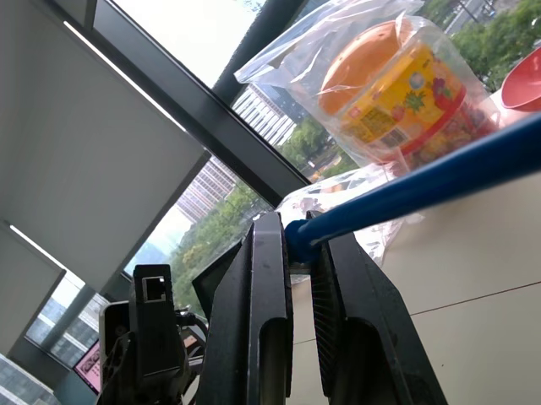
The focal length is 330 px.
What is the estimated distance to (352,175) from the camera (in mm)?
521

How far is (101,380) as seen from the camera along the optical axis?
0.693 feet

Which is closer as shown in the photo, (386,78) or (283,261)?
(283,261)

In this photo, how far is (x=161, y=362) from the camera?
19.1 centimetres

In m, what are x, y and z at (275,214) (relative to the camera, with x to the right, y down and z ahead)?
(0.002, 0.003, 0.089)

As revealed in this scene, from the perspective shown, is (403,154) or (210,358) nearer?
(210,358)

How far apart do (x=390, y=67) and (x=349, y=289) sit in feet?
1.145

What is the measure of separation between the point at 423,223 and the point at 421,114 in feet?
0.396

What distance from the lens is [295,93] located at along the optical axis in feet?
1.379

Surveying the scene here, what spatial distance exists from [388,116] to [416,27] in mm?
107

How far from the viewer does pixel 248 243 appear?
0.079m

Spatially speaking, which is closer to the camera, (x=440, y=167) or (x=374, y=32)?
(x=440, y=167)

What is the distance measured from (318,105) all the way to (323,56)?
6.0cm

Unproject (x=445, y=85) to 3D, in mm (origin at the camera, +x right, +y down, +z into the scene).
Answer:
(190, -124, 352)

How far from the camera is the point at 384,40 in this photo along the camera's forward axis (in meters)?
0.365

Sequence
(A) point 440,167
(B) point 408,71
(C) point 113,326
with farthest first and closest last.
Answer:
(B) point 408,71
(C) point 113,326
(A) point 440,167

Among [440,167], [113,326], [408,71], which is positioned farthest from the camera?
[408,71]

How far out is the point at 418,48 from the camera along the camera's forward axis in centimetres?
34.9

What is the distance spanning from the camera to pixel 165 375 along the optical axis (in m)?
0.190

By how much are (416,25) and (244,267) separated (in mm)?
403

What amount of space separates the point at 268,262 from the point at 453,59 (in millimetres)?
401

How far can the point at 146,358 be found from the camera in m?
0.189

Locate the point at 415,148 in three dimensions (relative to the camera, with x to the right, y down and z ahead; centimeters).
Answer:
(16.6, -6.1, 37.0)
